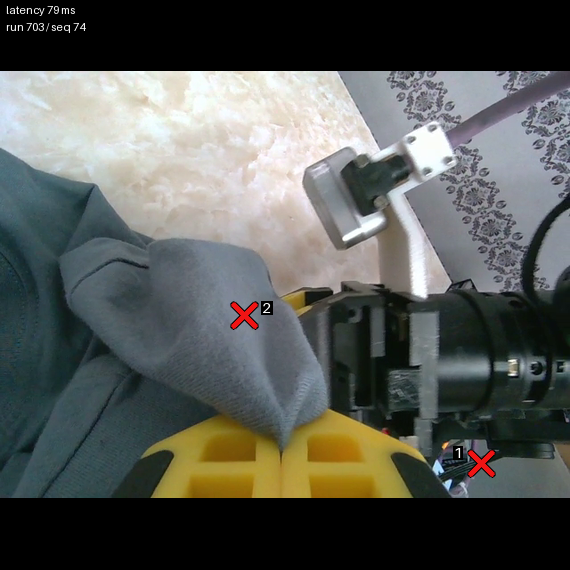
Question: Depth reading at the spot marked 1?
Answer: around 418 mm

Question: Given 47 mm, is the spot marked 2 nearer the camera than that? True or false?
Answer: false

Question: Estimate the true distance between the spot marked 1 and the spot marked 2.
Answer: around 465 mm

